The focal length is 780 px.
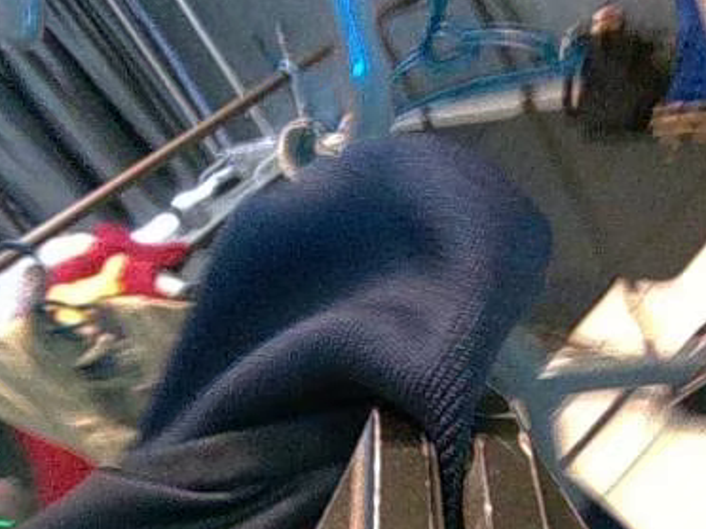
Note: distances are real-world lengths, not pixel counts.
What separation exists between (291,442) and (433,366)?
30mm

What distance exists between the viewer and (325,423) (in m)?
0.104

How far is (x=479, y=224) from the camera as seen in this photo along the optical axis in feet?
0.342

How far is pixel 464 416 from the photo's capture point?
8.2 cm

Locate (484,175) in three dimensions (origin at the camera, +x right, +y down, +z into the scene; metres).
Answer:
(0.020, -0.014, 0.116)

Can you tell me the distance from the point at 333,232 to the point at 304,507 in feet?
0.142

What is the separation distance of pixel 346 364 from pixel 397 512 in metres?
0.027

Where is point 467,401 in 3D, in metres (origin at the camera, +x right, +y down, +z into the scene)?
(0.013, 0.015, 0.084)

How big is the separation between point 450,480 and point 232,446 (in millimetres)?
43

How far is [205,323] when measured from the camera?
0.136m

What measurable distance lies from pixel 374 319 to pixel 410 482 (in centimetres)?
2.8

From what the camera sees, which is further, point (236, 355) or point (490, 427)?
point (236, 355)

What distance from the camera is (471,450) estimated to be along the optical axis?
8.0cm

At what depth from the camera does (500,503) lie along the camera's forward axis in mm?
73

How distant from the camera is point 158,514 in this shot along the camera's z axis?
11.1 centimetres

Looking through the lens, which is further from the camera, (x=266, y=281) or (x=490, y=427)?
(x=266, y=281)

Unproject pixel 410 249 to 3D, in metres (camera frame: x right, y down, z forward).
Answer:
(0.008, -0.002, 0.111)

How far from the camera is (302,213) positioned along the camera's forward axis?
0.421ft

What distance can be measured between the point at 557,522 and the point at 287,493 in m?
0.046

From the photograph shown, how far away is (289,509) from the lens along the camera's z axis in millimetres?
105
